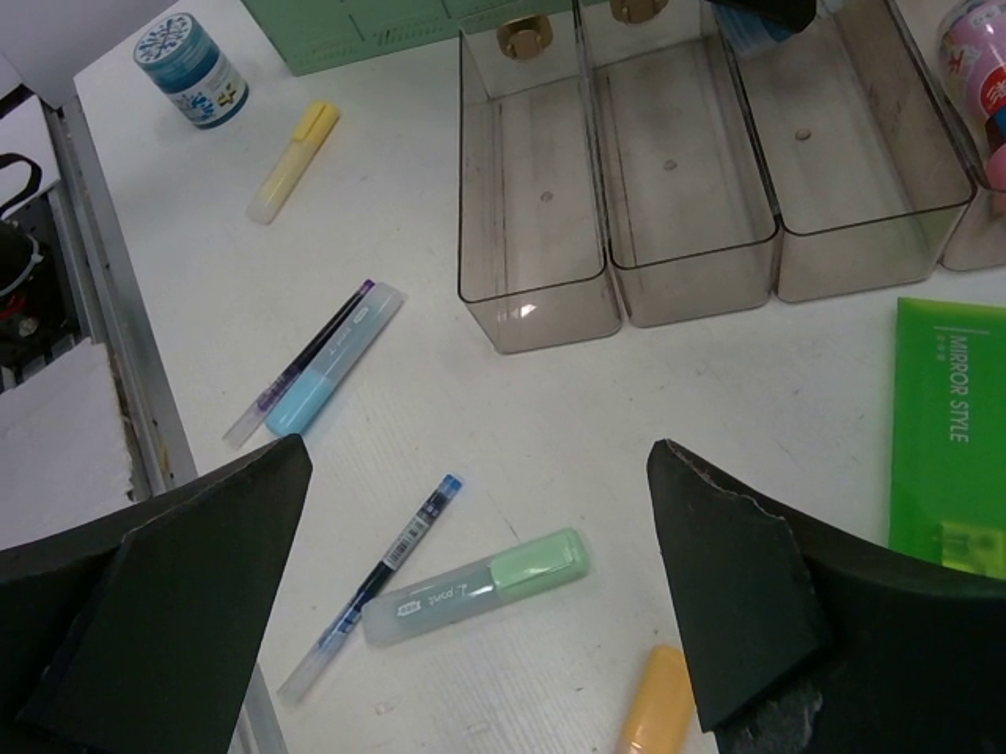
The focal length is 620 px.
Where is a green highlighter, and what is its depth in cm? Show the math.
Location: (528, 569)
Edges: (363, 629), (585, 549)
Size in pixels = √((585 - 363)² + (629 - 549)²) = 236 px
Actual size ≈ 12.2 cm
Depth = focal length × actual size / size in pixels = 620 × 12.2 / 236 = 32.1 cm
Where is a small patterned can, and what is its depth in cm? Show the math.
Location: (176, 54)
Edges: (166, 94), (217, 49)
Size in pixels = √((217 - 166)² + (94 - 49)²) = 68 px
Actual size ≈ 6.0 cm
Depth = focal length × actual size / size in pixels = 620 × 6.0 / 68 = 54.7 cm
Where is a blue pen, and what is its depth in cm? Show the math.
Location: (302, 679)
Edges: (284, 701), (456, 479)
Size in pixels = √((456 - 284)² + (701 - 479)²) = 281 px
Actual size ≈ 14.5 cm
Depth = focal length × actual size / size in pixels = 620 × 14.5 / 281 = 32.0 cm
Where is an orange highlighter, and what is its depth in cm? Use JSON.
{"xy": [654, 729], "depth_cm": 24.9}
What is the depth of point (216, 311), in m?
0.460
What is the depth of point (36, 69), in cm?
71.6
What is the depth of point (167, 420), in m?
0.439
